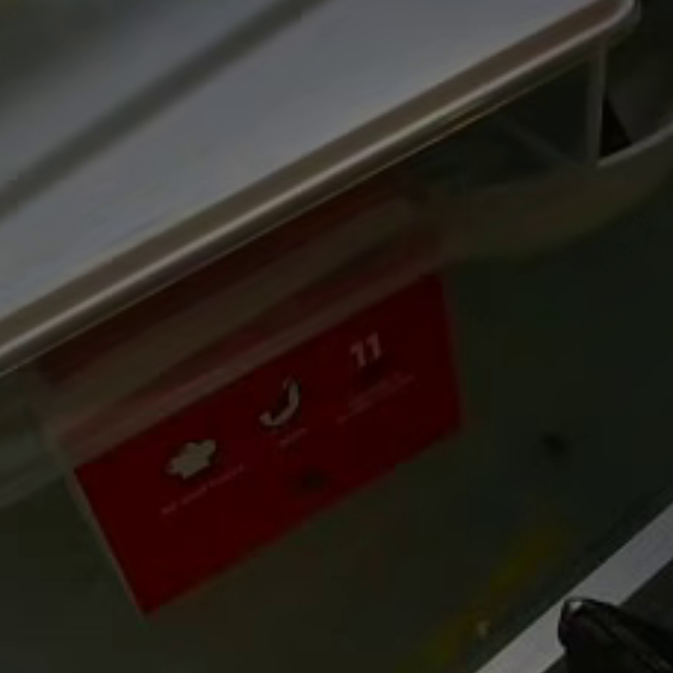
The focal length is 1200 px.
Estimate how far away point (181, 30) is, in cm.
29.6
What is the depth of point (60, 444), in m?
0.27
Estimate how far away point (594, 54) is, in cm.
26.8
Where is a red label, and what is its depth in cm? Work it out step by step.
Location: (202, 488)
Opposite edges: (109, 541), (450, 352)
Size in pixels = √((450 - 109)² + (541 - 352)²) = 390 px
Real size ≈ 10.7 cm
Depth = focal length · real size / size in pixels = 1200 · 10.7 / 390 = 32.9 cm
